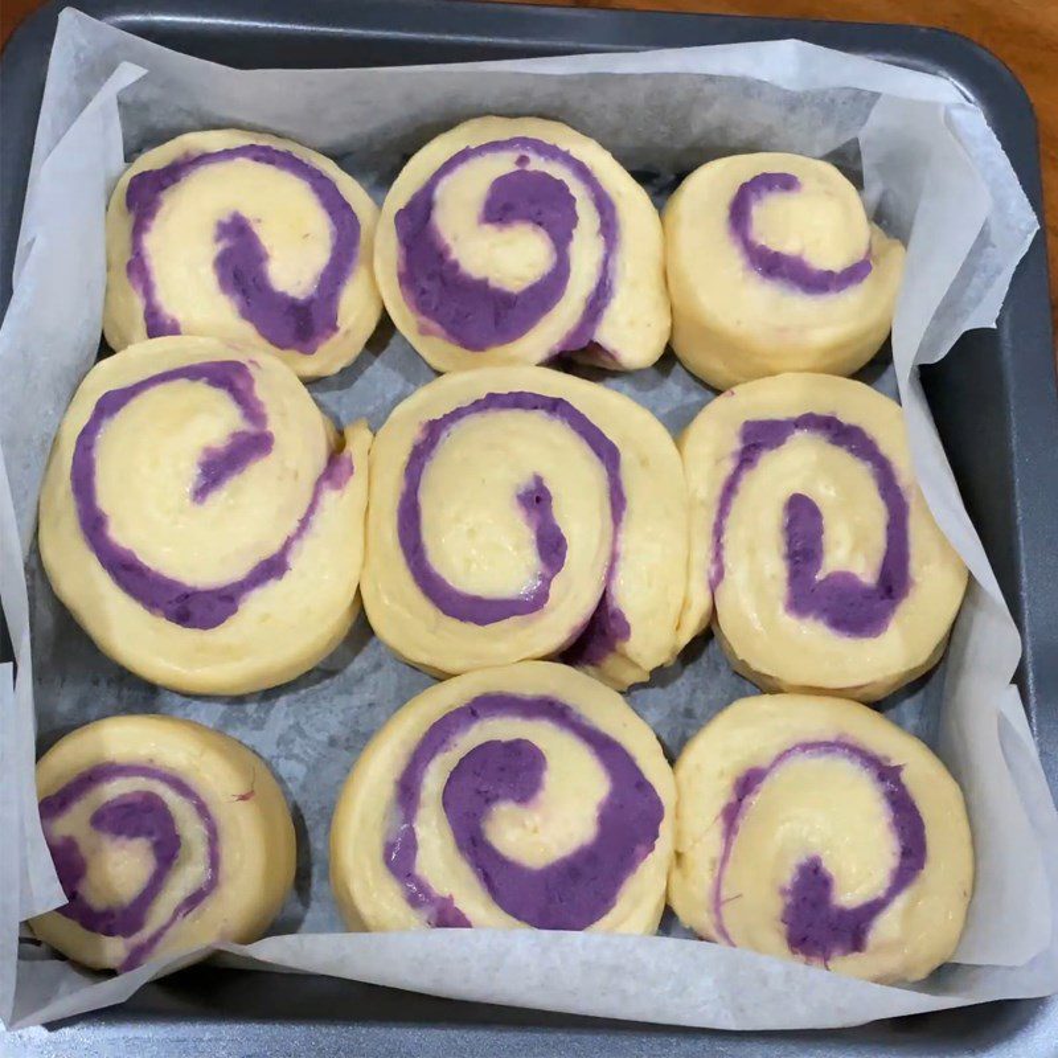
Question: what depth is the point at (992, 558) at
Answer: The camera is 40.7cm from the point at (992, 558).

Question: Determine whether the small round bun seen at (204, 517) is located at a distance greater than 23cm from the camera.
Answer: yes

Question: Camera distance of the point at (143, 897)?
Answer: The depth is 38.4cm.

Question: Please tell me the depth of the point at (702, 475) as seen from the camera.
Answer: Its depth is about 41.5cm.

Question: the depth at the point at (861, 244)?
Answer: Around 41.8cm.

